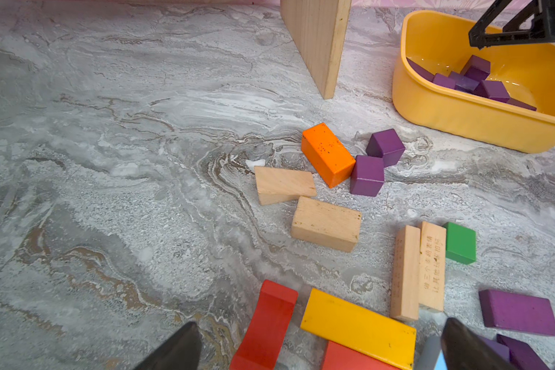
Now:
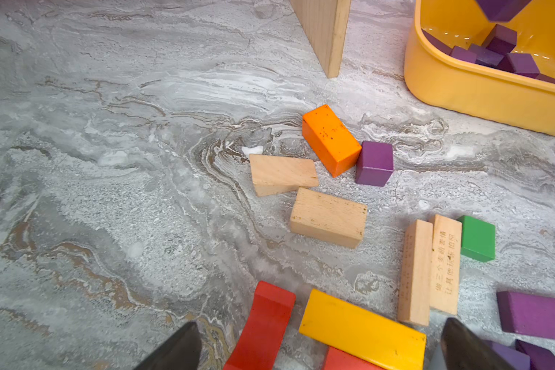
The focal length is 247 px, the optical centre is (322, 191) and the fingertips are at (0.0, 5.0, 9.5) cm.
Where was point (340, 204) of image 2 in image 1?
[337, 211]
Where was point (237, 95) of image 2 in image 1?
[241, 114]
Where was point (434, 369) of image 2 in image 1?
[424, 361]
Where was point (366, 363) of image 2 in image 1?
[363, 356]
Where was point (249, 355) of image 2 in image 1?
[256, 350]
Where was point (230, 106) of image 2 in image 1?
[235, 123]
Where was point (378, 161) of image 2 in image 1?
[370, 173]
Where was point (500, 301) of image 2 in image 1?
[482, 300]
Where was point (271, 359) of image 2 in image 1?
[276, 353]
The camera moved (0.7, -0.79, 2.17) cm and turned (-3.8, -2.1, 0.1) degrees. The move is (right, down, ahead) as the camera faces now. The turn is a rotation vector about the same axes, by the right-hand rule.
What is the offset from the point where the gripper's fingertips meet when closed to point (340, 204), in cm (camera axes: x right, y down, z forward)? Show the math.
Match in image 1: (337, 211)
Lens distortion: small
With the camera's turn undone = (337, 211) rotated by (3.8, 2.1, -0.1) degrees = (346, 195)
Shift in y = 195 - 204 = -9 px, too small to triangulate
Depth ≈ 20.3 cm
Right of the camera = (x - centre x) × depth / focal length = (340 - 322) × 20.3 / 247 = 1.5 cm
Down from the camera = (y - centre y) × depth / focal length = (204 - 191) × 20.3 / 247 = 1.1 cm
From the fingertips = (right, down, depth) - fingertips = (1.5, 1.1, 20.3) - (0.0, 5.0, 9.5) = (1.5, -3.9, 10.8) cm
Between the fingers? no
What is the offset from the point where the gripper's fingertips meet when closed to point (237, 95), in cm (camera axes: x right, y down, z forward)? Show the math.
Match in image 1: (241, 114)
Lens distortion: small
With the camera's turn undone = (241, 114) rotated by (3.8, 2.1, -0.1) degrees = (249, 97)
Shift in x = 249 - 237 = 12 px
Pixels from centre = 249 - 322 = -73 px
Depth = (focal length × move right - pixels from centre × move ahead) / shift = (247 × 0.7 - (-73) × 2.17) / 12 = (172.9 - (-158.41)) / 12 = 331.31 / 12 = 27.6 cm
Right of the camera ≈ -9.5 cm
Down from the camera ≈ -10.0 cm
From the fingertips = (right, down, depth) - fingertips = (-9.5, -10.0, 27.6) - (0.0, 5.0, 9.5) = (-9.5, -15.0, 18.1) cm
Between the fingers? no
